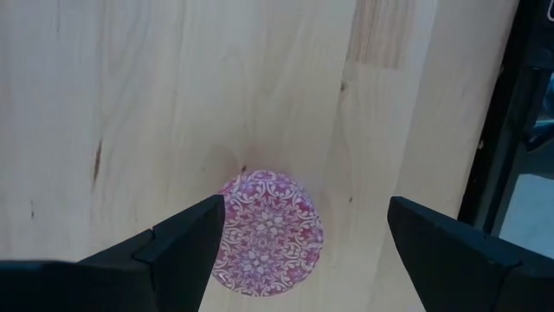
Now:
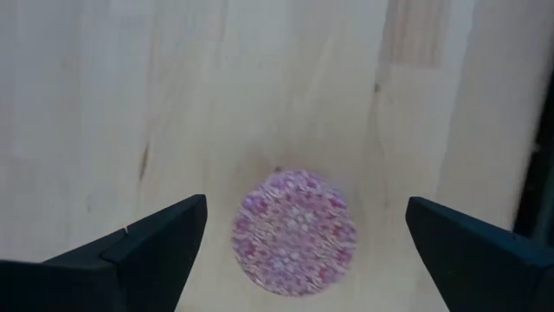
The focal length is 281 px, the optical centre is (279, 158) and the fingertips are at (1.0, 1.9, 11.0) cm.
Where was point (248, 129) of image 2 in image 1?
[212, 128]
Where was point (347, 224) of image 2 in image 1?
[315, 227]
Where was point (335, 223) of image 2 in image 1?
[303, 226]
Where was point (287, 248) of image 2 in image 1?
[257, 251]
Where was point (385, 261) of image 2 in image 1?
[348, 253]
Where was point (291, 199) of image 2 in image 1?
[260, 204]
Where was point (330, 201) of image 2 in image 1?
[298, 205]
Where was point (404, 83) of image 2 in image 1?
[370, 83]
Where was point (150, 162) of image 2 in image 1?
[104, 162]
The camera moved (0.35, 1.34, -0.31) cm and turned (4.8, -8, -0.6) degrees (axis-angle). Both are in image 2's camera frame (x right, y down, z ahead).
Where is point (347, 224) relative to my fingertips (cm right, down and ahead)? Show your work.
In image 1: (315, 227)
Lens distortion: small
With the camera's turn undone = (315, 227) rotated by (-4.8, 8, 0.6) degrees = (356, 256)
Disparity in y = 256 - 224 = 32 px
Pixels from centre = 256 - 158 = 98 px
Depth = (focal length * move down - pixels from centre * move ahead) / disparity = (281 * 1.34 - 98 * (-0.31)) / 32 = (376.54 - (-30.38)) / 32 = 406.92 / 32 = 12.7 cm
Right of the camera = (x - centre x) * depth / focal length = (347 - 279) * 12.7 / 281 = 3.1 cm
Down from the camera = (y - centre y) * depth / focal length = (224 - 158) * 12.7 / 281 = 3.0 cm
Offset = (right, down, depth) - fingertips = (3.1, 3.0, 12.7) - (1.0, 1.9, 11.0) = (2.1, 1.1, 1.7) cm
Between the fingers? maybe
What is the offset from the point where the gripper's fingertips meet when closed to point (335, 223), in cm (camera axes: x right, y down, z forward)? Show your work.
In image 1: (303, 226)
Lens distortion: small
With the camera's turn undone = (303, 226) rotated by (-4.8, 8, 0.6) degrees = (344, 254)
Disparity in y = 254 - 223 = 31 px
Pixels from centre = 254 - 158 = 96 px
Depth = (focal length * move down - pixels from centre * move ahead) / disparity = (281 * 1.34 - 96 * (-0.31)) / 31 = (376.54 - (-29.76)) / 31 = 406.3 / 31 = 13.1 cm
Right of the camera = (x - centre x) * depth / focal length = (335 - 279) * 13.1 / 281 = 2.6 cm
Down from the camera = (y - centre y) * depth / focal length = (223 - 158) * 13.1 / 281 = 3.0 cm
Offset = (right, down, depth) - fingertips = (2.6, 3.0, 13.1) - (1.0, 1.9, 11.0) = (1.6, 1.1, 2.1) cm
Between the fingers? no
